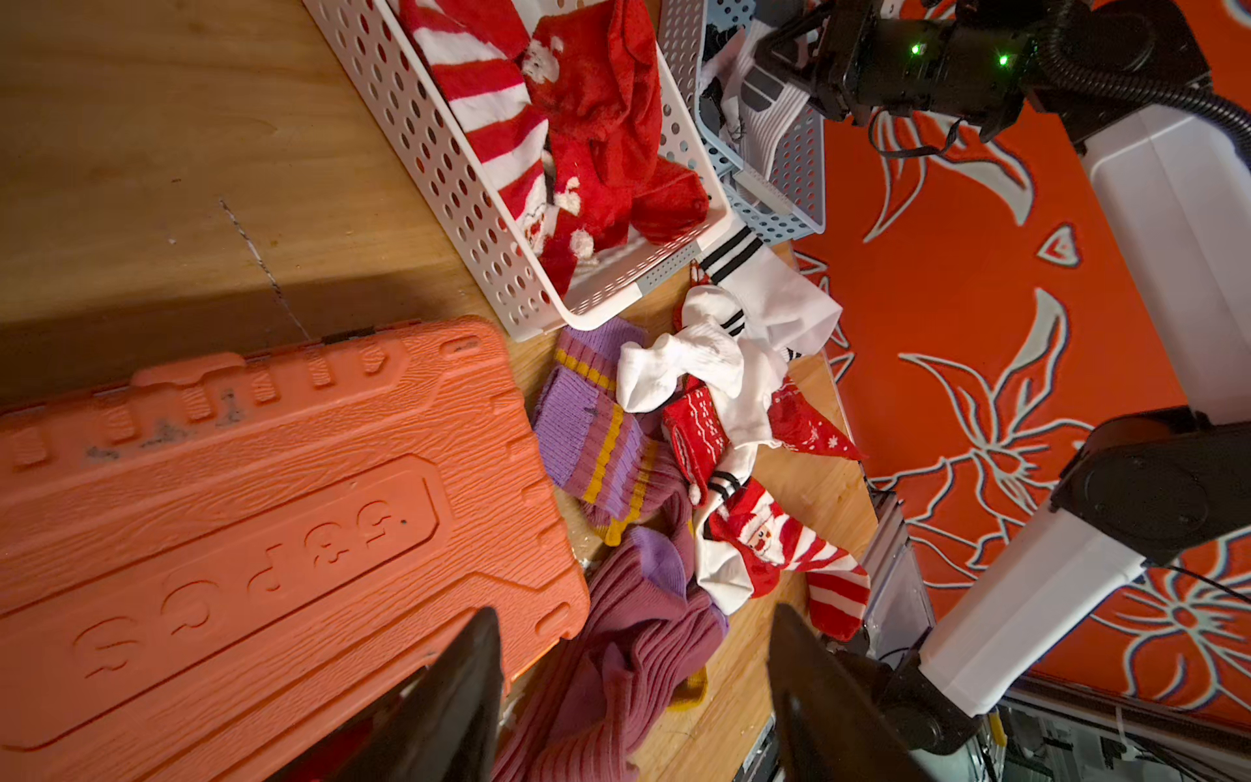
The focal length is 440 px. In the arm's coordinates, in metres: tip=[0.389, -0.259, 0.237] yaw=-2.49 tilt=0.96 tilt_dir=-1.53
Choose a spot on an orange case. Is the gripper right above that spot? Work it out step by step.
Orange case: pixel (267, 522)
Going straight down, the gripper lands at: (427, 560)
Offset right in the picture ≈ -0.064 m
Offset up in the picture ≈ 0.018 m
Picture right, in the arm's axes = (cos(yaw), sin(yaw)) = (cos(-2.49), sin(-2.49)) = (-0.795, -0.606)
Picture up, in the arm's axes = (-sin(yaw), cos(yaw)) = (0.606, -0.795)
Move = offset right × picture right + offset up × picture up = -0.064 × (-0.795, -0.606) + 0.018 × (0.606, -0.795) = (0.062, 0.024) m
New position = tip + move = (0.389, -0.259) + (0.062, 0.024) = (0.451, -0.235) m
Distance to move = √(0.062² + 0.024²) = 0.066 m
Lined up (within 0.02 m)? 0.066 ≥ 0.02, so no
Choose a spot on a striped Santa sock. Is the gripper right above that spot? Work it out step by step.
Striped Santa sock: pixel (471, 39)
Going straight down, the gripper lands at: (427, 560)
Offset right in the picture ≈ -0.016 m (measured parallel to the ground, though from here the point appears right of the landing spot)
Offset up in the picture ≈ 0.265 m
Picture right, in the arm's axes = (cos(yaw), sin(yaw)) = (cos(-2.49), sin(-2.49)) = (-0.795, -0.606)
Picture up, in the arm's axes = (-sin(yaw), cos(yaw)) = (0.606, -0.795)
Move = offset right × picture right + offset up × picture up = -0.016 × (-0.795, -0.606) + 0.265 × (0.606, -0.795) = (0.173, -0.201) m
New position = tip + move = (0.389, -0.259) + (0.173, -0.201) = (0.562, -0.460) m
Distance to move = √(0.173² + (-0.201)²) = 0.265 m
Lined up (within 0.02 m)? 0.265 ≥ 0.02, so no
